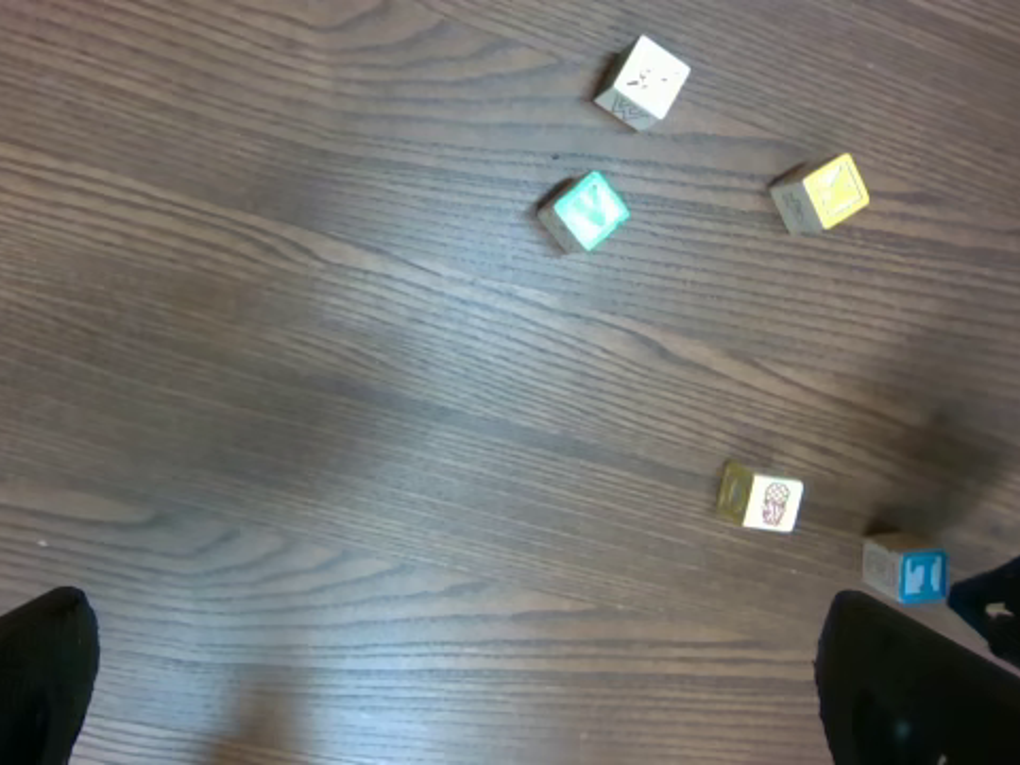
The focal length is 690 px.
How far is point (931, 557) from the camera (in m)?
0.40
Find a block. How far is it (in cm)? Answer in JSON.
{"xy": [640, 92], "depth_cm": 33.7}
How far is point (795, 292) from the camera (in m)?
0.40
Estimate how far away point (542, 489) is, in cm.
39.0
